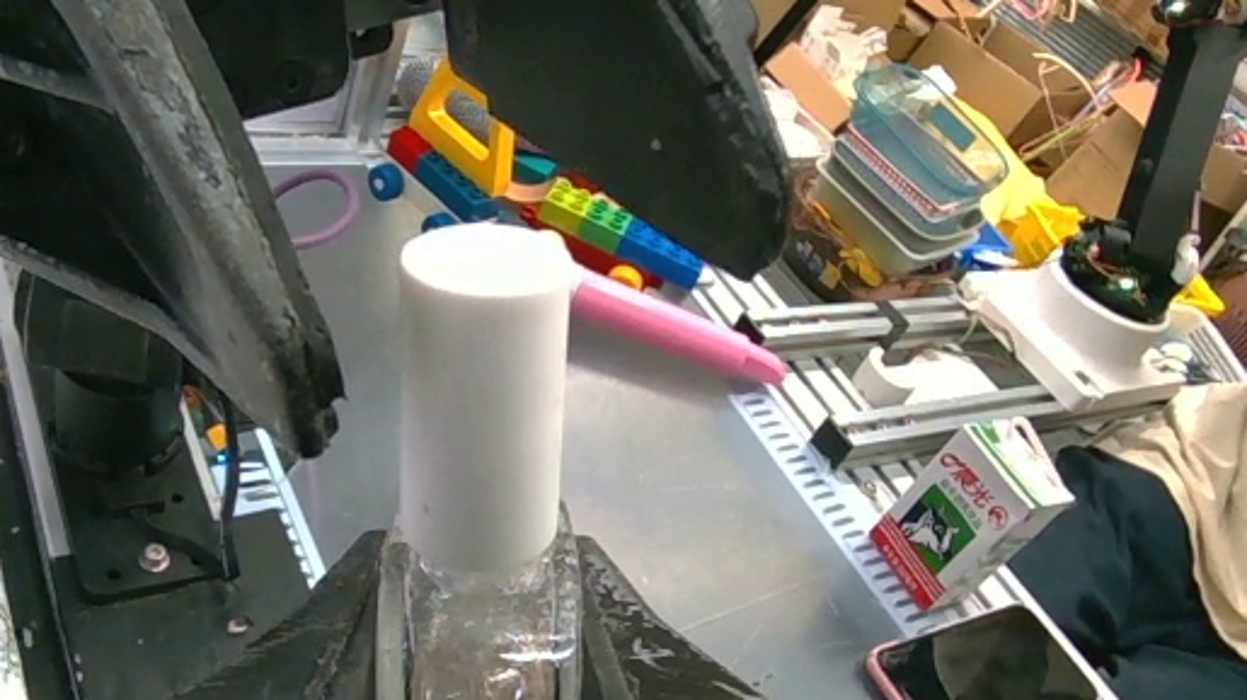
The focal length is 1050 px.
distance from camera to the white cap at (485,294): 9 cm.
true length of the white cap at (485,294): 3 cm.
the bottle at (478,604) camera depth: 10 cm.
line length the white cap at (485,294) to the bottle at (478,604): 3 cm.
